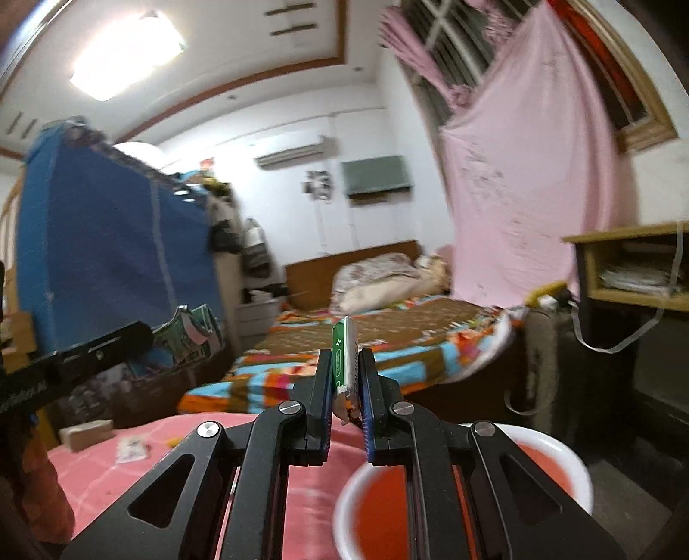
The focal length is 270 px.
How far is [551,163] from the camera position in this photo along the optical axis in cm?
73.2

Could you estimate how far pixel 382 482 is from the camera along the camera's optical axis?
26.3cm

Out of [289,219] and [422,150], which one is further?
[289,219]

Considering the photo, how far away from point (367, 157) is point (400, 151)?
1.239ft

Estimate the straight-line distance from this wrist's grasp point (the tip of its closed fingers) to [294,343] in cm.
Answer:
141.5

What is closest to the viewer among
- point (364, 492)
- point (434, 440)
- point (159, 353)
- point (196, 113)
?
point (434, 440)

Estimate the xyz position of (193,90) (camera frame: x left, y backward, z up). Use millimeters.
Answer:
(1818, -2178, 2410)

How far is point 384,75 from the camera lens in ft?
7.623

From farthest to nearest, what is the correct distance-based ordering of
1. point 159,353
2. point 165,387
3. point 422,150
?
point 422,150
point 165,387
point 159,353

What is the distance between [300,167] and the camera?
275.0 cm

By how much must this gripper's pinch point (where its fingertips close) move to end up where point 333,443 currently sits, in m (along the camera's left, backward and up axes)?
(0.012, -0.188, -0.174)

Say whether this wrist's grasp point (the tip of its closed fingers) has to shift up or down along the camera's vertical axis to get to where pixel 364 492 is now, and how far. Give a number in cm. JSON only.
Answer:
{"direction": "down", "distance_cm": 19.9}

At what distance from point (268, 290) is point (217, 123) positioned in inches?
93.16

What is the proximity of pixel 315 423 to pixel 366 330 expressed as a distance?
1.410m

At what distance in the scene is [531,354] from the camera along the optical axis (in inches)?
26.00

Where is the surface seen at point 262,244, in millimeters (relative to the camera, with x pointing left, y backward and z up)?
(844, -2716, 457)

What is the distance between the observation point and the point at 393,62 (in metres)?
1.964

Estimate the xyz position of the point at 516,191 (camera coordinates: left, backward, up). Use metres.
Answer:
(-0.859, -1.034, 0.471)

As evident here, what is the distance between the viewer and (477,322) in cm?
102.2

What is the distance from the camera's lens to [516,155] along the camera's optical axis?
0.956 m

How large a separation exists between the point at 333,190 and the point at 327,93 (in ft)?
4.629

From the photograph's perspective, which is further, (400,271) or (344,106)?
(344,106)

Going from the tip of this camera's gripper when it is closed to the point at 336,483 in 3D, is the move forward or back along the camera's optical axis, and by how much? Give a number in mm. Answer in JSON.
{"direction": "forward", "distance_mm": 112}

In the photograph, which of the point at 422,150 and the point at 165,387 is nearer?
the point at 165,387

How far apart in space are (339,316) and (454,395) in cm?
149.6

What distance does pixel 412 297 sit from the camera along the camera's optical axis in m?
2.115

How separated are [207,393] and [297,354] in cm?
50.2
